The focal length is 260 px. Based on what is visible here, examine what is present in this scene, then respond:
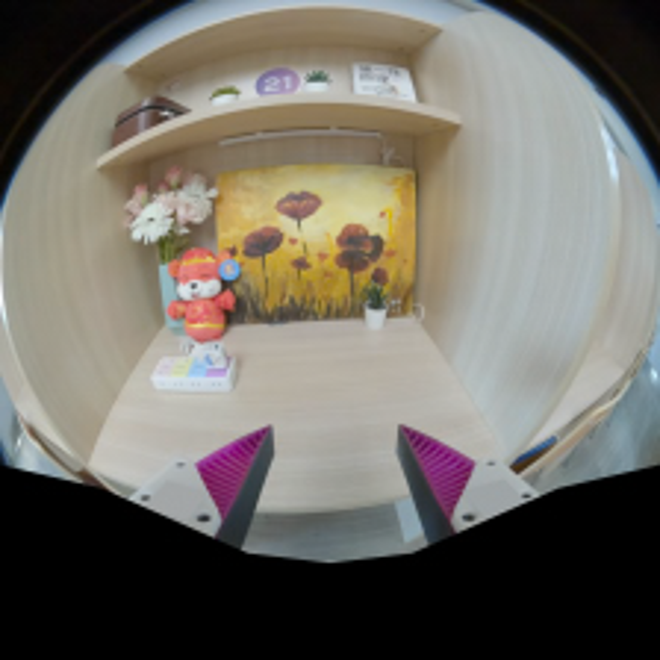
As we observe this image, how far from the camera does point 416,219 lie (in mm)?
603

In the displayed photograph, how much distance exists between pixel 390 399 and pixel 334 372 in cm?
12.6

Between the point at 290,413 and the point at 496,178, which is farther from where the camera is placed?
the point at 290,413

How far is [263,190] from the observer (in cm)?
53.9

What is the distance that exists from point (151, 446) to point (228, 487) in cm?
39.2

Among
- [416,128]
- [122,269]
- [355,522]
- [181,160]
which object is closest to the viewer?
[416,128]

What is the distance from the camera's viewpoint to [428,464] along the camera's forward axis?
10.3 centimetres

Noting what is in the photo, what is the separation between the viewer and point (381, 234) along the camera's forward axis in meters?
0.598

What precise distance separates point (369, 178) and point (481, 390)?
526mm

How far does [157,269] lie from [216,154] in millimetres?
378

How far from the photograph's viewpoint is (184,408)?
1.366ft

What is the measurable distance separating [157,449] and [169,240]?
469 mm

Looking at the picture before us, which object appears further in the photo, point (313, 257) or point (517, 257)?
point (313, 257)

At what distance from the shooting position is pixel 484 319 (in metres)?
0.386

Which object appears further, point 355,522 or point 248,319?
point 355,522

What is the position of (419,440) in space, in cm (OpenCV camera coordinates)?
(4.9, 6.1, 12.6)

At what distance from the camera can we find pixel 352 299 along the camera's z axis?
0.657 meters

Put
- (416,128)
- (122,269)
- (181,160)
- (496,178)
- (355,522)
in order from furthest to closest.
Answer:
(355,522) > (181,160) > (122,269) > (416,128) > (496,178)

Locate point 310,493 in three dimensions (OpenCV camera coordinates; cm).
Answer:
(-2.7, 22.2, 29.7)

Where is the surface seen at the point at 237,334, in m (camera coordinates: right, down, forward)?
(-0.239, 0.013, 0.633)

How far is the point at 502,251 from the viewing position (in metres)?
0.316

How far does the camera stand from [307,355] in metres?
0.560

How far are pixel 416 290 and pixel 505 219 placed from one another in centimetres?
37.3
